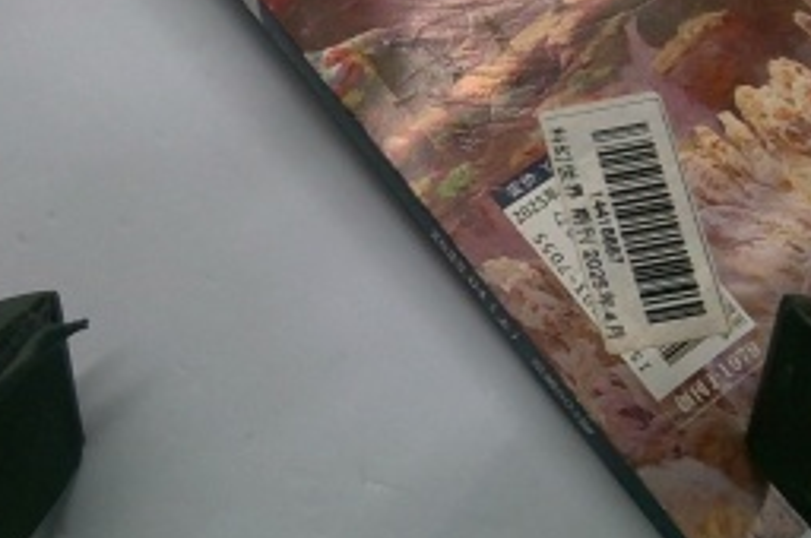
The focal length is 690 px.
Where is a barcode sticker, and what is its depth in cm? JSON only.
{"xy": [609, 140], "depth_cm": 10.4}
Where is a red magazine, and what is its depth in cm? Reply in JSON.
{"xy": [806, 83], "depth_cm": 11.0}
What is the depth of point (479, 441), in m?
0.103
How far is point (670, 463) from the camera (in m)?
0.099
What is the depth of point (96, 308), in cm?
10.5
